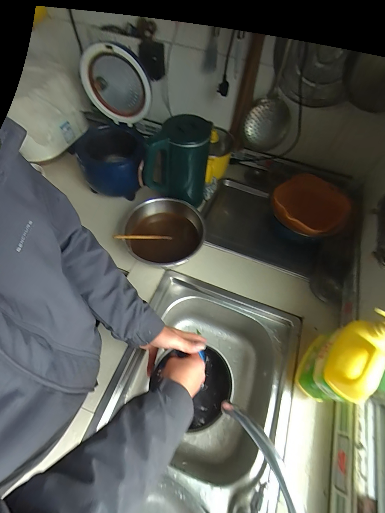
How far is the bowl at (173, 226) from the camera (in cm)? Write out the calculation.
Opposite edges: (123, 232), (205, 232)
Physical size ≈ 23.5 cm
Apparent size = 205 − 123 = 82 px
Focal length ≈ 240 px
Distance from the camera = focal length × physical size ÷ apparent size = 240 × 23.5 ÷ 82 = 68.8 cm
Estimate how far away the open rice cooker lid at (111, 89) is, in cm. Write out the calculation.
Opposite edges: (116, 43), (116, 123)
Physical size ≈ 23.6 cm
Apparent size = 123 − 43 = 80 px
Distance from the camera = focal length × physical size ÷ apparent size = 240 × 23.6 ÷ 80 = 70.8 cm
